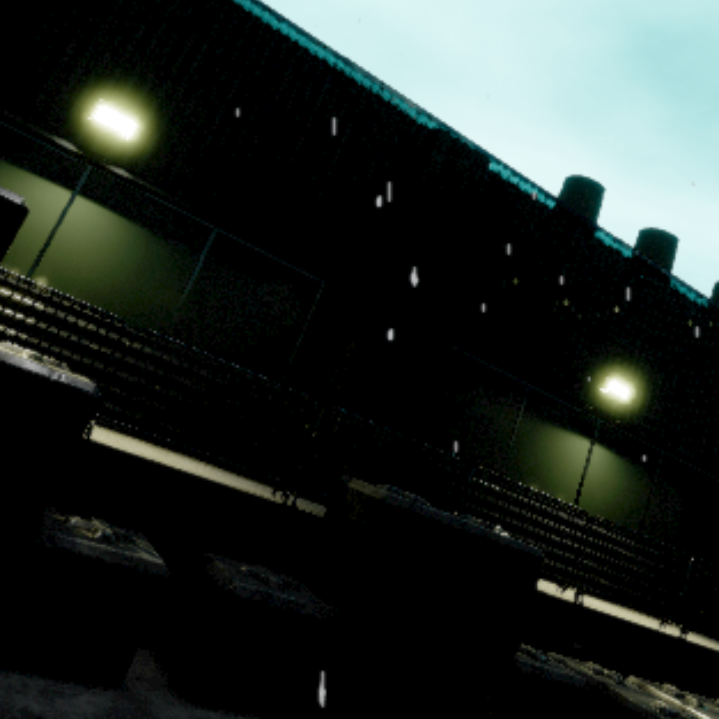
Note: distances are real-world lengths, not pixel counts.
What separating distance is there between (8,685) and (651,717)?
18.0 ft

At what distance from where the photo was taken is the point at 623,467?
11667 millimetres

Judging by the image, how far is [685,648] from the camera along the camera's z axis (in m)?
9.75

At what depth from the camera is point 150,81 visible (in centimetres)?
808

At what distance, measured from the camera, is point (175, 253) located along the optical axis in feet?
27.8

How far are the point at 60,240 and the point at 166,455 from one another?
254 centimetres

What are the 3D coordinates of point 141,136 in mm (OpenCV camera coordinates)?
(-2386, -2549, 8090)

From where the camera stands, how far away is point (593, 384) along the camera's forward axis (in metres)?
11.2

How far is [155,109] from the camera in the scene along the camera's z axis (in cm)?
812

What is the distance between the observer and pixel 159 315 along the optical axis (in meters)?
8.46

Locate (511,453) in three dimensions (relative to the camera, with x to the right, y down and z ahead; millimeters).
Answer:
(2215, 1215, 10684)

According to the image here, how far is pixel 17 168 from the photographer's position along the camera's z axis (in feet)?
25.3

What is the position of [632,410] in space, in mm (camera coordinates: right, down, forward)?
(4364, 683, 11538)

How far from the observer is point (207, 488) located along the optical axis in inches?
273
